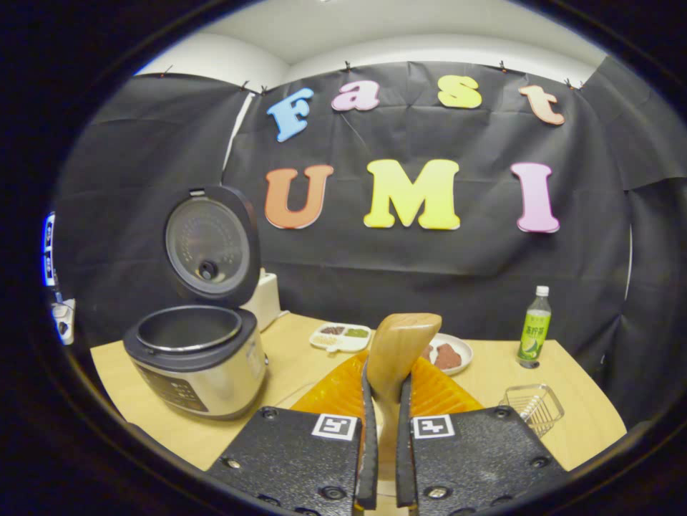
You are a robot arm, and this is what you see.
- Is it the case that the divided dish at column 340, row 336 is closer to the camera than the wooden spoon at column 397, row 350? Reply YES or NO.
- NO.
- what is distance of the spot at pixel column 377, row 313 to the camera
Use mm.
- 821 millimetres.
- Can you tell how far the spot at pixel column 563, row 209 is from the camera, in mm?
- 508 millimetres.
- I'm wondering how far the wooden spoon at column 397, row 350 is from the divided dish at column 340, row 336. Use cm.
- 55.2 centimetres.
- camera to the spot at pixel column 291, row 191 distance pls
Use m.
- 0.913 metres.
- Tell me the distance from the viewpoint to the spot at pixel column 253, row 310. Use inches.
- 23.1 inches.
